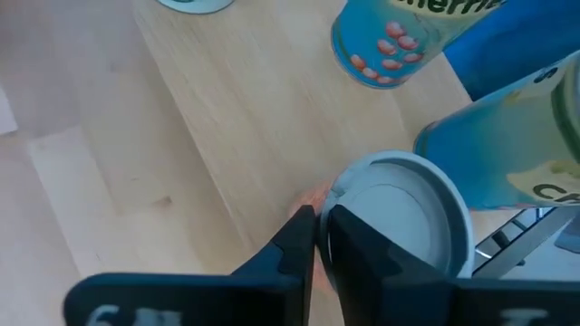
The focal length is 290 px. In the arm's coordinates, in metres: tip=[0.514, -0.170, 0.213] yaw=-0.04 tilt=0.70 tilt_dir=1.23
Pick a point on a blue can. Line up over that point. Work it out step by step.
Blue can: pixel (386, 41)
Where the gripper would land: (255, 246)
Error right in the image ≈ 0.046 m
Error up in the image ≈ 0.099 m
Image right, in the arm's axes = (cos(yaw), sin(yaw)) = (cos(-0.04), sin(-0.04)) = (0.999, -0.040)
Image up, in the arm's axes = (-sin(yaw), cos(yaw)) = (0.040, 0.999)
Move = error right × image right + error up × image up = 0.046 × (0.999, -0.040) + 0.099 × (0.040, 0.999) = (0.050, 0.097) m
New position = tip + move = (0.514, -0.170) + (0.050, 0.097) = (0.564, -0.073) m
Distance to move = √(0.050² + 0.097²) = 0.109 m
Lined up already (within 0.02 m)? 0.109 ≥ 0.02, so no
